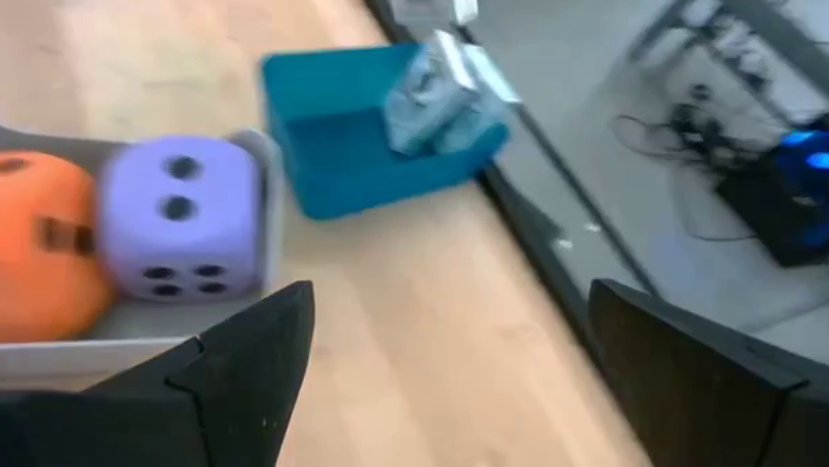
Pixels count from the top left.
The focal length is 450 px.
Suppose you trimmed away the left half of the picture. Would most of the purple die at x=178, y=213 remain?
No.
Quick one, camera's view: which side of the purple die at x=178, y=213 is farther from the gripper, right or left?
Left.
